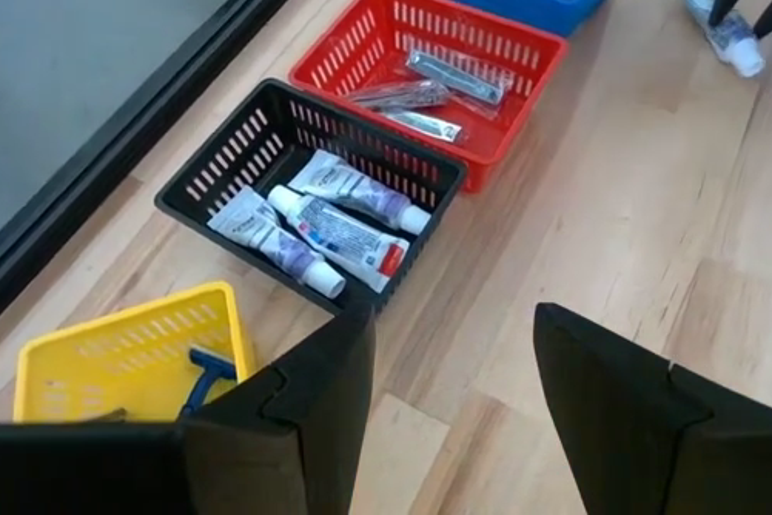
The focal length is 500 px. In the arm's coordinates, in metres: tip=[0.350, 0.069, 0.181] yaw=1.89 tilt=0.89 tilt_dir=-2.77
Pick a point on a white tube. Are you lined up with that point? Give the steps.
White tube: at (245, 221)
Where the gripper would land if it went straight down: (453, 455)
Gap right in the picture ≈ -0.128 m
Gap up in the picture ≈ 0.138 m
Picture right, in the arm's axes = (cos(yaw), sin(yaw)) = (cos(1.89), sin(1.89)) = (-0.314, 0.949)
Picture up, in the arm's axes = (-sin(yaw), cos(yaw)) = (-0.949, -0.314)
Move = gap right * picture right + gap up * picture up = -0.128 * (-0.314, 0.949) + 0.138 * (-0.949, -0.314) = (-0.091, -0.165) m
Target = tip + move = (0.350, 0.069) + (-0.091, -0.165) = (0.259, -0.096) m
Distance to move = sqrt((-0.091)^2 + (-0.165)^2) = 0.188 m
Lined up (within 0.02 m)? 0.188 >= 0.02, so no
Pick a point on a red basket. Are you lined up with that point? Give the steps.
Red basket: at (396, 20)
Where the gripper would land if it went straight down: (453, 455)
Gap right in the picture ≈ -0.030 m
Gap up in the picture ≈ 0.297 m
Picture right, in the arm's axes = (cos(yaw), sin(yaw)) = (cos(1.89), sin(1.89)) = (-0.314, 0.949)
Picture up, in the arm's axes = (-sin(yaw), cos(yaw)) = (-0.949, -0.314)
Move = gap right * picture right + gap up * picture up = -0.030 * (-0.314, 0.949) + 0.297 * (-0.949, -0.314) = (-0.272, -0.122) m
Target = tip + move = (0.350, 0.069) + (-0.272, -0.122) = (0.078, -0.053) m
Distance to move = sqrt((-0.272)^2 + (-0.122)^2) = 0.298 m
Lined up (within 0.02 m)? 0.298 >= 0.02, so no
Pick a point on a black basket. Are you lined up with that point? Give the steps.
Black basket: at (282, 124)
Where the gripper would land if it went straight down: (453, 455)
Gap right in the picture ≈ -0.110 m
Gap up in the picture ≈ 0.211 m
Picture right, in the arm's axes = (cos(yaw), sin(yaw)) = (cos(1.89), sin(1.89)) = (-0.314, 0.949)
Picture up, in the arm's axes = (-sin(yaw), cos(yaw)) = (-0.949, -0.314)
Move = gap right * picture right + gap up * picture up = -0.110 * (-0.314, 0.949) + 0.211 * (-0.949, -0.314) = (-0.166, -0.171) m
Target = tip + move = (0.350, 0.069) + (-0.166, -0.171) = (0.184, -0.102) m
Distance to move = sqrt((-0.166)^2 + (-0.171)^2) = 0.238 m
Lined up (within 0.02 m)? 0.238 >= 0.02, so no
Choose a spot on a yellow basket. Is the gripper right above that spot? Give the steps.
Yellow basket: at (105, 366)
Where the gripper would land if it went straight down: (453, 455)
Gap right in the picture ≈ -0.192 m
Gap up in the picture ≈ 0.043 m
Picture right, in the arm's axes = (cos(yaw), sin(yaw)) = (cos(1.89), sin(1.89)) = (-0.314, 0.949)
Picture up, in the arm's axes = (-sin(yaw), cos(yaw)) = (-0.949, -0.314)
Move = gap right * picture right + gap up * picture up = -0.192 * (-0.314, 0.949) + 0.043 * (-0.949, -0.314) = (0.019, -0.196) m
Target = tip + move = (0.350, 0.069) + (0.019, -0.196) = (0.369, -0.127) m
Distance to move = sqrt(0.019^2 + (-0.196)^2) = 0.197 m
Lined up (within 0.02 m)? 0.197 >= 0.02, so no
